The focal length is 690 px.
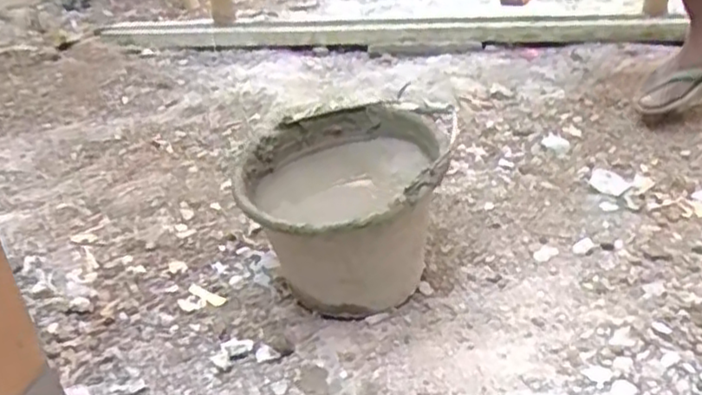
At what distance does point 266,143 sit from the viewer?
3.283 ft

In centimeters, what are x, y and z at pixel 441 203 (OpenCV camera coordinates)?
(16.0, 1.0, 123.0)

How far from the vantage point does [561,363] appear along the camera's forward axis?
882mm

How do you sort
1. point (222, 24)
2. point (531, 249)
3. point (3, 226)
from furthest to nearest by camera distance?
point (222, 24), point (3, 226), point (531, 249)

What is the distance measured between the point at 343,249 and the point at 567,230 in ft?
1.478

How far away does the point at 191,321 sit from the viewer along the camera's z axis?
3.269 ft

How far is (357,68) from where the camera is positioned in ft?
6.363

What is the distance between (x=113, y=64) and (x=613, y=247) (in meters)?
1.581

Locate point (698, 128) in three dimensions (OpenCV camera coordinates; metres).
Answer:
(0.701, -0.139, 1.403)

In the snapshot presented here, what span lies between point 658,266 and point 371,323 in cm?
43.9

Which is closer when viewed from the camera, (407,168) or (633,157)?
(407,168)

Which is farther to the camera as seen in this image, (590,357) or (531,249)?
(531,249)

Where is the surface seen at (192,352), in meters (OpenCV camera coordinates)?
(-0.215, 0.211, 0.946)

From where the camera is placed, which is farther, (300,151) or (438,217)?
(438,217)

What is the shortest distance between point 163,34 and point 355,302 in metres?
1.504

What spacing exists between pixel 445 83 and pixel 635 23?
524 mm

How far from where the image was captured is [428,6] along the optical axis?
2.530 meters

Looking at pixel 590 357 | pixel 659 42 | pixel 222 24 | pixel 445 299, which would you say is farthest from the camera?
pixel 222 24

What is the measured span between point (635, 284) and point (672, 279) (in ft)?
0.168

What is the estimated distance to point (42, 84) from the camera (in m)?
1.933

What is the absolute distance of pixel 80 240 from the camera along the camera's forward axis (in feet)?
4.006

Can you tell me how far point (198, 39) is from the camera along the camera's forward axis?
209.9 cm

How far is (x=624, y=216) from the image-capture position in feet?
3.795
